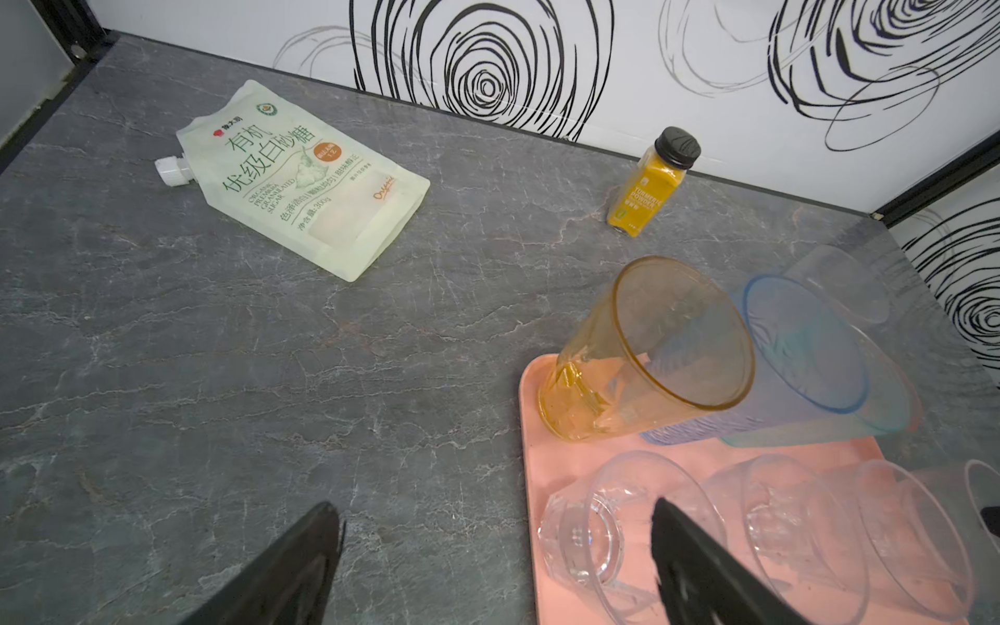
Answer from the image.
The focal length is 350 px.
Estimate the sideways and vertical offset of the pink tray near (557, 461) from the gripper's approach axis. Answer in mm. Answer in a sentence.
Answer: In the gripper's own frame, pointing the fingers straight at the pink tray near (557, 461) calls for a shift of 50 millimeters to the right and 129 millimeters down.
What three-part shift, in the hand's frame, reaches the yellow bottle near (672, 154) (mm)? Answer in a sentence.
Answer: In the end effector's own frame, reaching the yellow bottle takes a move of 173 millimeters to the right, 68 millimeters up and 303 millimeters forward.
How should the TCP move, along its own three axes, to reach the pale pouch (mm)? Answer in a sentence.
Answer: The arm brings its fingertips to the pale pouch by translating the gripper 190 millimeters to the left, 56 millimeters up and 280 millimeters forward.
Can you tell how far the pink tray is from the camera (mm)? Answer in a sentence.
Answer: The distance between the lens and the pink tray is 275 millimeters.
